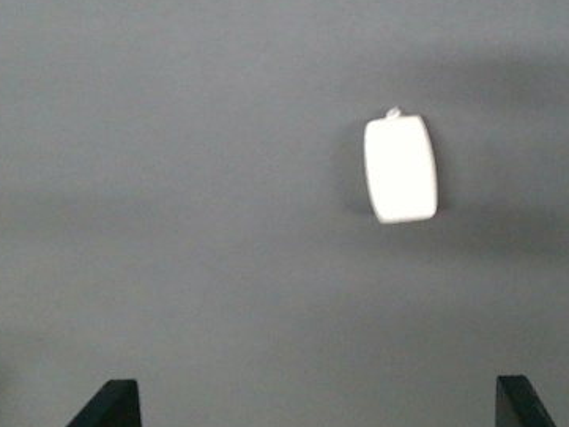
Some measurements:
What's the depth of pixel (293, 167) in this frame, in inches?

15 in

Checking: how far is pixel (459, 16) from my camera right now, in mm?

335 mm

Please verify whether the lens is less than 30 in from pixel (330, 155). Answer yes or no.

Yes

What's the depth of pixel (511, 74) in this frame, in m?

0.34 m

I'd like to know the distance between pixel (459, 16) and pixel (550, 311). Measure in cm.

20 cm

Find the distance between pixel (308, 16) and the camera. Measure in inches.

14 in

